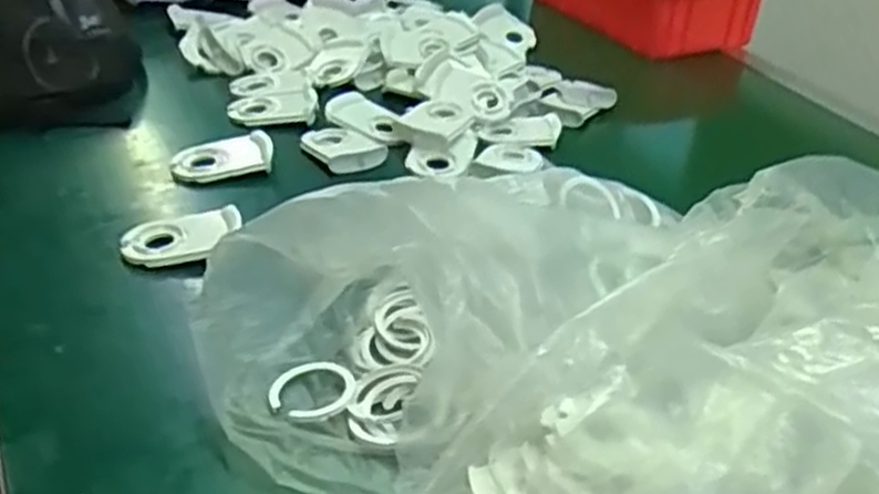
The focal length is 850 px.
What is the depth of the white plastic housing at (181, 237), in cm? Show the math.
Edge pixels: (119, 251), (241, 225)
True size ≈ 9.2 cm
Size in pixels = √((241 - 119)² + (251 - 225)²) = 125 px
Depth = focal length × true size / size in pixels = 850 × 9.2 / 125 = 62.6 cm
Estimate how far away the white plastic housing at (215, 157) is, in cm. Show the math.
Edge pixels: (169, 169), (273, 149)
True size ≈ 9.2 cm
Size in pixels = √((273 - 169)² + (169 - 149)²) = 106 px
Depth = focal length × true size / size in pixels = 850 × 9.2 / 106 = 73.8 cm
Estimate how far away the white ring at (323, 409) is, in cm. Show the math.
Edge pixels: (267, 392), (356, 392)
True size ≈ 5.3 cm
Size in pixels = 356 - 267 = 89 px
Depth = focal length × true size / size in pixels = 850 × 5.3 / 89 = 50.6 cm
